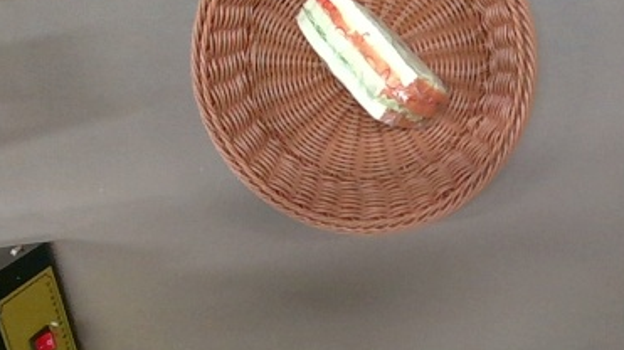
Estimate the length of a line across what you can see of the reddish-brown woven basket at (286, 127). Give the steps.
Actual span ≈ 28.5 cm
Edges: (196, 27), (532, 88)
Span in the image = √((532 - 196)² + (88 - 27)²) = 341 px
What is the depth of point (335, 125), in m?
0.606
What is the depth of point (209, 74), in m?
0.558
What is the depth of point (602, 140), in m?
0.619
